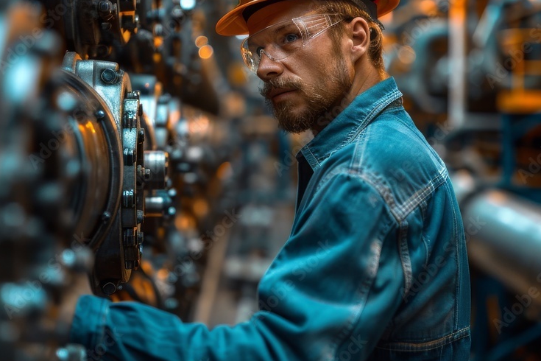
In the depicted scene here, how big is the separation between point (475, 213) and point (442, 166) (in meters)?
3.57

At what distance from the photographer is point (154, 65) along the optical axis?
2.26 metres

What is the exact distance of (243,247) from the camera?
7.36 meters

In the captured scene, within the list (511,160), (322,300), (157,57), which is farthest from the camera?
(511,160)

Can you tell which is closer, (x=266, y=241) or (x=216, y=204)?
(x=216, y=204)

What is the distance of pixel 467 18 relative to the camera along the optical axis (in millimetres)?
7350

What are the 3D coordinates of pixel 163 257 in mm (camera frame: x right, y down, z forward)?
(-391, 281, 2369)

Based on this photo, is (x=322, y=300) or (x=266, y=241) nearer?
(x=322, y=300)

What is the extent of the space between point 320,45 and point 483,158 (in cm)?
683

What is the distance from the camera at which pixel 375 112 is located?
127 cm

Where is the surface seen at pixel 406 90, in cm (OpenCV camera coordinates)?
(180, -119, 870)

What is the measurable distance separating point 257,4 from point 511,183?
4309mm

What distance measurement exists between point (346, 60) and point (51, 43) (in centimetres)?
78

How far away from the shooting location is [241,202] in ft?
29.1

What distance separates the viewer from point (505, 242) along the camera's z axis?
13.1ft

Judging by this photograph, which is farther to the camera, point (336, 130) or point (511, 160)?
point (511, 160)

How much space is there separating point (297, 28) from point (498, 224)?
327cm

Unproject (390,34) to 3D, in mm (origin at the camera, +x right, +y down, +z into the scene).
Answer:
(2132, -2589, 11596)

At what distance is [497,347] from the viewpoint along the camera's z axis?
4.74 m

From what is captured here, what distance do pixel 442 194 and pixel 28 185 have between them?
78cm

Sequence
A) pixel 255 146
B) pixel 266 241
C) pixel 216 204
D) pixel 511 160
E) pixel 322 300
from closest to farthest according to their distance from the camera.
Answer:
pixel 322 300, pixel 216 204, pixel 511 160, pixel 266 241, pixel 255 146

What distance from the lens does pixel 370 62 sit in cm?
144

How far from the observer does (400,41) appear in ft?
36.5
